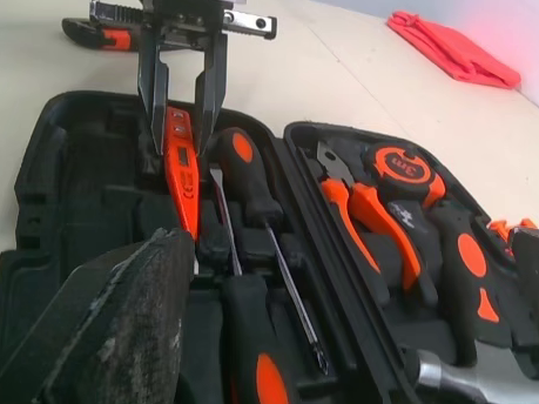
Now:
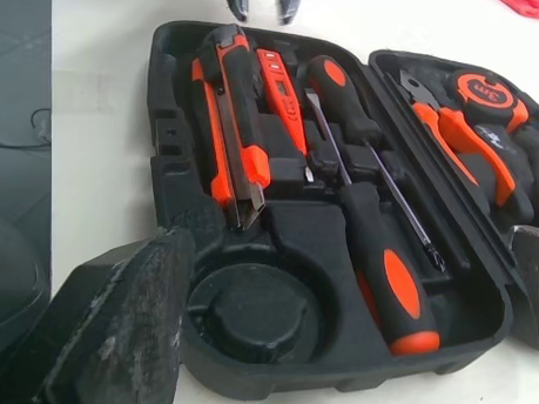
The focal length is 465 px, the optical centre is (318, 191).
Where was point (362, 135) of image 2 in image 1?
[262, 216]
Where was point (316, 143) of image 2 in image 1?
[209, 227]
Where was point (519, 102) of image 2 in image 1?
[436, 177]
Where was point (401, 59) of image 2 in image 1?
[320, 130]
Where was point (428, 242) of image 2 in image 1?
[314, 340]
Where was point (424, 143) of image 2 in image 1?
[326, 226]
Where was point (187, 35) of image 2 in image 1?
[84, 106]
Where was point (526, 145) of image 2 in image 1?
[439, 222]
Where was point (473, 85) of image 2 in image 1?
[391, 159]
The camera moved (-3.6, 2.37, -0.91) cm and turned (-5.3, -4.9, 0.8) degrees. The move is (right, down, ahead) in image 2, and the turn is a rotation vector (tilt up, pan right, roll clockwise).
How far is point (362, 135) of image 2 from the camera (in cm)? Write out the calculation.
In image 1: (262, 216)
Lens distortion: small
With the camera's turn undone = (262, 216) rotated by (5.3, 4.9, -0.8) degrees = (302, 173)
Disparity in x = 302 - 362 = -60 px
Pixels from centre = 302 - 318 = -16 px
Depth = (focal length · move right - pixels from centre · move ahead) / disparity = (465 · (-3.6) - (-16) · (-0.91)) / (-60) = (-1674 - 14.56) / (-60) = -1688.56 / (-60) = 28.1 cm
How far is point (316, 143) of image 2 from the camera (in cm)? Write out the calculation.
In image 1: (209, 227)
Lens distortion: small
With the camera's turn undone = (209, 227) rotated by (5.3, 4.9, -0.8) degrees = (251, 185)
Disparity in x = 251 - 316 = -65 px
Pixels from centre = 251 - 318 = -67 px
Depth = (focal length · move right - pixels from centre · move ahead) / disparity = (465 · (-3.6) - (-67) · (-0.91)) / (-65) = (-1674 - 60.97) / (-65) = -1734.97 / (-65) = 26.7 cm
